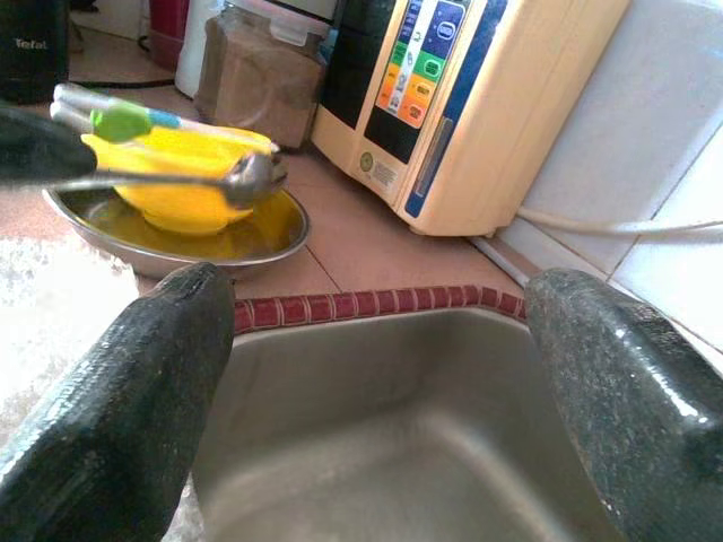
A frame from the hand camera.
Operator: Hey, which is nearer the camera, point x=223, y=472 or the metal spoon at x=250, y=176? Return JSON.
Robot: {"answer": "metal spoon at x=250, y=176"}
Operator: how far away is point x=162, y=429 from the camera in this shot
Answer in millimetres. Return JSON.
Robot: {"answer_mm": 64}
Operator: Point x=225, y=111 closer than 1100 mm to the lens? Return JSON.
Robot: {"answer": true}
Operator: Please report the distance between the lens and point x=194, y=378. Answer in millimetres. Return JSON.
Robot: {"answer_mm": 76}
